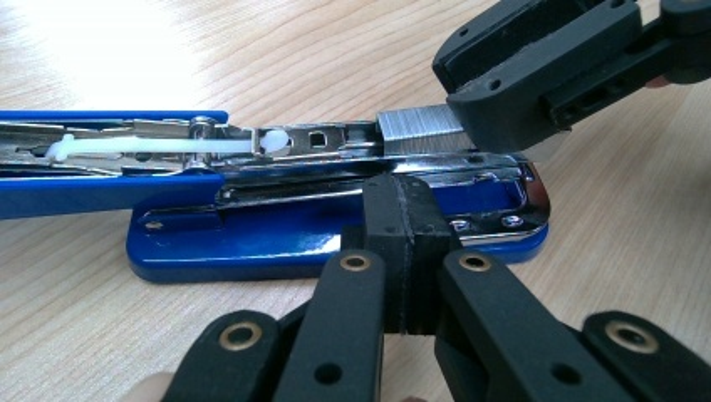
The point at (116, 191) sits 3.5 inches from the camera.
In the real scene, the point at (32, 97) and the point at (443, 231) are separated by 6.7 inches, point to point.
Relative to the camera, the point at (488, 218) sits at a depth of 4.5 inches.
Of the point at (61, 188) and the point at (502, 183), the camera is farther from the point at (502, 183).
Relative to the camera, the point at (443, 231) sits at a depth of 2.4 inches.
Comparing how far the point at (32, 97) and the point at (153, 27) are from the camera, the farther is the point at (153, 27).
